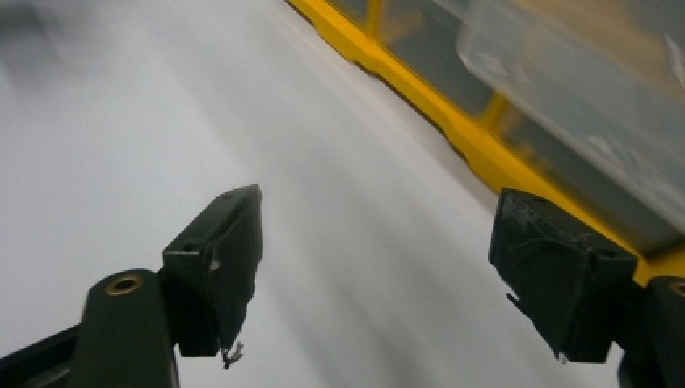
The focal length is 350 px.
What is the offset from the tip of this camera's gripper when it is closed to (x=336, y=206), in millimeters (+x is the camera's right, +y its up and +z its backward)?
(-12, 1, -123)

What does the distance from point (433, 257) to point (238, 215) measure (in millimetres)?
163

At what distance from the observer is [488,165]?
236 mm

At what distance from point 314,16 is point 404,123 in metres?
0.136

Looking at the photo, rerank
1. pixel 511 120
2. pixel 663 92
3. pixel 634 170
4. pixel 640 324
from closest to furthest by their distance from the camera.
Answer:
pixel 640 324 → pixel 663 92 → pixel 634 170 → pixel 511 120

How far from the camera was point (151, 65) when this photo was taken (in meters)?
0.299

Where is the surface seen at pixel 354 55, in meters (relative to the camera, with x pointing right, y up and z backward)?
(0.012, 0.118, -0.296)

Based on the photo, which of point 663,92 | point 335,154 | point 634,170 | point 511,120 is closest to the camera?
point 663,92

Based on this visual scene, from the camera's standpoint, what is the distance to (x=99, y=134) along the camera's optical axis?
259mm

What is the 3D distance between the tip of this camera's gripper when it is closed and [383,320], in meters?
0.109

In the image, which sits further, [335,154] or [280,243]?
[335,154]

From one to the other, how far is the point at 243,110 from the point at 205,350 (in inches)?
9.16

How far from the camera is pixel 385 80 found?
0.981ft

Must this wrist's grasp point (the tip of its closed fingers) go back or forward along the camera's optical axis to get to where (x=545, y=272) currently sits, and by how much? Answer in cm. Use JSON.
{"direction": "back", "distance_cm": 3.3}

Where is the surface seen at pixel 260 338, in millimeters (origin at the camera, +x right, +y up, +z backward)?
(-44, -79, -192)

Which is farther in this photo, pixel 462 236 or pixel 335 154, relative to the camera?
pixel 335 154

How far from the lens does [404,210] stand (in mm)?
235

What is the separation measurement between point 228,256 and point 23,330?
0.197 meters

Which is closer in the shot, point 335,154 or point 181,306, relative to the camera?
point 181,306

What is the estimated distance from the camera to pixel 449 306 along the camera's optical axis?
8.05 inches

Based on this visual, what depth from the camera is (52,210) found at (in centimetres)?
22.6

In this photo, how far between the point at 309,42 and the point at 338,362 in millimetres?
267

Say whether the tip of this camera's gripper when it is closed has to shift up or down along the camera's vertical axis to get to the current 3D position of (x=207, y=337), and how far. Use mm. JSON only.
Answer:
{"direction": "down", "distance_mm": 21}

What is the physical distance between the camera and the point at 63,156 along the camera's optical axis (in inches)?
9.79

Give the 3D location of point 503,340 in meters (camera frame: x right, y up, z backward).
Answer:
(0.091, -0.082, -0.196)

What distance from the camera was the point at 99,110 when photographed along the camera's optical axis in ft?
0.890

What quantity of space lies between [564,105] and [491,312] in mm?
119
